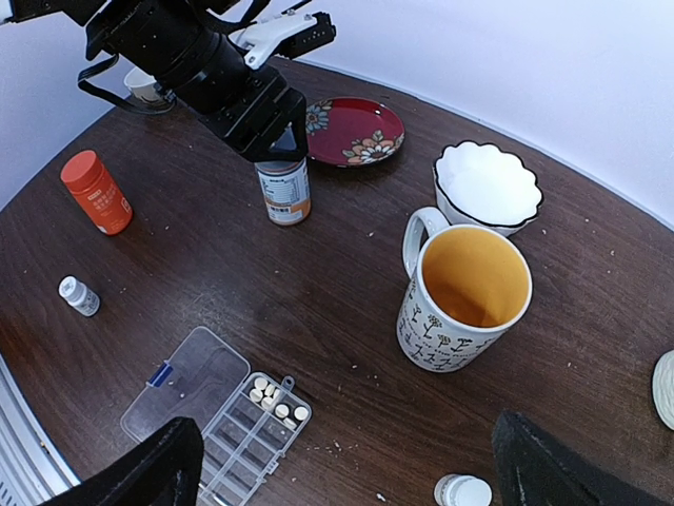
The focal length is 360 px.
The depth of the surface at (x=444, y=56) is 49.9 cm.
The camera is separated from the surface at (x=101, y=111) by 59.5 cm.
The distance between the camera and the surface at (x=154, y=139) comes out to 50.9 cm.
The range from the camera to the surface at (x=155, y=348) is 32.7 cm.
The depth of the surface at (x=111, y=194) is 36.8 cm.
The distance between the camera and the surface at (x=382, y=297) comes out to 36.1 cm.
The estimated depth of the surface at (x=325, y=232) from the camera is 40.5 cm.
